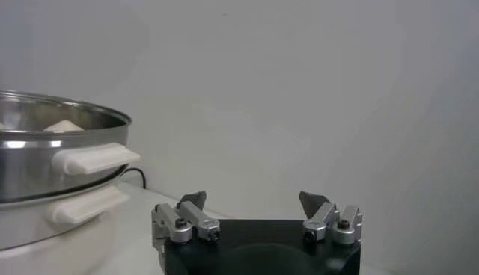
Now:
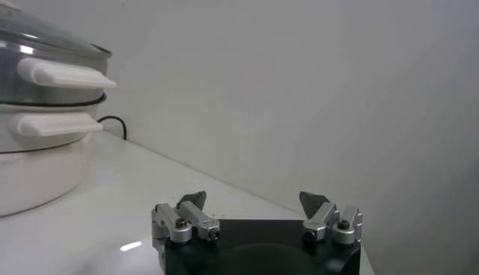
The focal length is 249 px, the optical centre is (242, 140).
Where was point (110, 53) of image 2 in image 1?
[130, 119]
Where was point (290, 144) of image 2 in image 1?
[309, 180]
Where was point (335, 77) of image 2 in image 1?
[347, 110]
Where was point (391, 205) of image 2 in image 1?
[424, 235]
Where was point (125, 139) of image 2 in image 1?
[144, 188]
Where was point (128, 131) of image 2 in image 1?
[147, 180]
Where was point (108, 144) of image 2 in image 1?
[130, 197]
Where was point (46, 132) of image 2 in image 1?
[80, 219]
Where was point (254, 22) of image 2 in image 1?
[260, 66]
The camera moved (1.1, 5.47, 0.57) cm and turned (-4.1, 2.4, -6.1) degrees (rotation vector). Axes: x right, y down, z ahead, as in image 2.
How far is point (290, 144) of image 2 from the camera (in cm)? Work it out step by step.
In image 1: (309, 180)
Lens distortion: small
Without the rotation = (309, 180) rotated by (4.1, -2.4, 6.1) degrees = (294, 168)
Disparity in y = 168 - 144 = 24 px
Pixels from centre = 168 - 140 = 28 px
Depth = (focal length · move down - pixels from centre · move ahead) / disparity = (249 · 5.47 - 28 · 0.57) / 24 = (1362.03 - 15.96) / 24 = 1346.07 / 24 = 56.1 cm
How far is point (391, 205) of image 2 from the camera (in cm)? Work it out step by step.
In image 1: (424, 235)
Lens distortion: small
Without the rotation = (424, 235) rotated by (4.1, -2.4, 6.1) degrees = (395, 230)
Disparity in y = 230 - 205 = 25 px
Pixels from centre = 230 - 140 = 90 px
Depth = (focal length · move down - pixels from centre · move ahead) / disparity = (249 · 5.47 - 90 · 0.57) / 25 = (1362.03 - 51.3) / 25 = 1310.73 / 25 = 52.4 cm
